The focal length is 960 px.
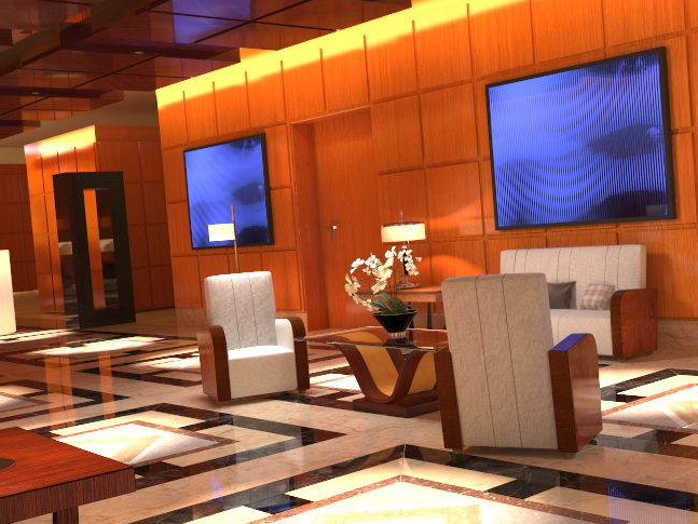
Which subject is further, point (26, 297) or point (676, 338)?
point (26, 297)

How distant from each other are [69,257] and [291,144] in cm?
515

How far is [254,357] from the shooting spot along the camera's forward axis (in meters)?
7.30

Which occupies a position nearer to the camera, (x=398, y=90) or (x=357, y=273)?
(x=398, y=90)

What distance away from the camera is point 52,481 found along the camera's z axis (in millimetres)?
3039

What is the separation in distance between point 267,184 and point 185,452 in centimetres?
704

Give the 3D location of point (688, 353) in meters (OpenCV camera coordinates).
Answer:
(2.85, 0.77, 7.90)

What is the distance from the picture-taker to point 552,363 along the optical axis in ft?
15.6

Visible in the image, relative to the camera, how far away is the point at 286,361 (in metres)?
7.38

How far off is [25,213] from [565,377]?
2416 cm

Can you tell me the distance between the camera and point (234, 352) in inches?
291

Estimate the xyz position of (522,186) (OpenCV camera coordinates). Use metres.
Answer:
(1.68, -0.73, 9.21)

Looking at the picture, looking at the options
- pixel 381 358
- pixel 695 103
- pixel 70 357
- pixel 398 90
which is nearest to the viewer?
pixel 381 358

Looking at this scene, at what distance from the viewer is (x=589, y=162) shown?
860cm

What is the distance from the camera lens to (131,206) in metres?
18.1

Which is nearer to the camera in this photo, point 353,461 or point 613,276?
point 353,461

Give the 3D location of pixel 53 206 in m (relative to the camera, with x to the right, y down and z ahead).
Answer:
(-5.89, -1.09, 19.33)

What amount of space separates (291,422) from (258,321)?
152cm

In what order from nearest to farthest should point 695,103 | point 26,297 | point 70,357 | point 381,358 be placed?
1. point 381,358
2. point 695,103
3. point 70,357
4. point 26,297

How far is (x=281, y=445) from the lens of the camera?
5714 millimetres

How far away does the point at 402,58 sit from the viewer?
410 inches

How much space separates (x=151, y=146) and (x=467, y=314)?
567 inches

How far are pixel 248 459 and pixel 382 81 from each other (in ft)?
20.4
